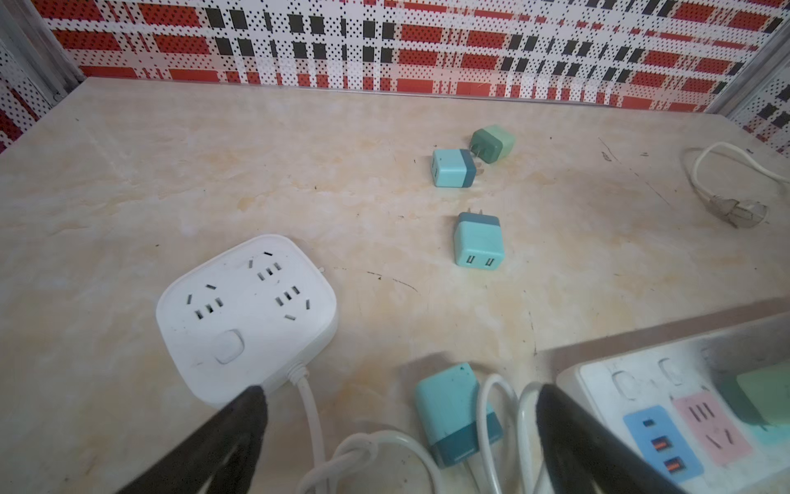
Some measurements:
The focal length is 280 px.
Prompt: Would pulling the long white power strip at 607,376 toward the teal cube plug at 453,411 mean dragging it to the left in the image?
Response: yes

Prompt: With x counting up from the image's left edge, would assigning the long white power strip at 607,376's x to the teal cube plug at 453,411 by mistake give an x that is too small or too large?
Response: too large

